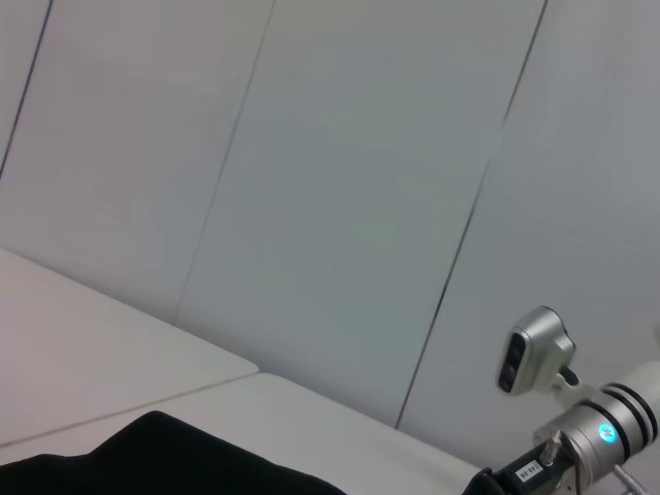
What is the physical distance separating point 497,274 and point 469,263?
0.126 ft

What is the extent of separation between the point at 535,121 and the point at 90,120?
68.3 centimetres

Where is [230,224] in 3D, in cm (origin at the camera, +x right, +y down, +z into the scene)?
(-13.9, -4.1, 94.8)

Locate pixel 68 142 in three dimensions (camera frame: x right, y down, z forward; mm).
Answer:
(-414, -178, 1034)

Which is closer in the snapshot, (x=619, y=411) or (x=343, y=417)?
(x=619, y=411)

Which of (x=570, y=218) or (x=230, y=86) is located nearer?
(x=570, y=218)

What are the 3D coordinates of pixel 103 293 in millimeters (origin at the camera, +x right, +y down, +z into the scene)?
(-350, 67, 1011)

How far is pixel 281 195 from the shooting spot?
36.38 inches

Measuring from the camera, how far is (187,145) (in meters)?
0.971

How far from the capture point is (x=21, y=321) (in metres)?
0.755

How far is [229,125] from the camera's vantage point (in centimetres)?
95.0

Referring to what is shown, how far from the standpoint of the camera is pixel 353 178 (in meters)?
0.891

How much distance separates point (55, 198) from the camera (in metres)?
1.041

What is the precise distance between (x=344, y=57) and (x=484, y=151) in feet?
0.785

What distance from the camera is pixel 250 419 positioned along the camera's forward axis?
709 mm

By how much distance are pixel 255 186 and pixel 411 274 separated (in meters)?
0.268

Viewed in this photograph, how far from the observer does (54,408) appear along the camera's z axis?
1.864 ft

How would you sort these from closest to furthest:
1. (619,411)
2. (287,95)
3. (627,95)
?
(619,411) < (627,95) < (287,95)

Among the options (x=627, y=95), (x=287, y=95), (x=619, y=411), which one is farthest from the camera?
(x=287, y=95)

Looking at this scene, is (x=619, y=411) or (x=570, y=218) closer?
(x=619, y=411)

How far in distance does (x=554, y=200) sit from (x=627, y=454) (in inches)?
14.74

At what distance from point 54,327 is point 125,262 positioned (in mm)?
238

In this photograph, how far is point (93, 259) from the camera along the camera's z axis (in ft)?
3.342
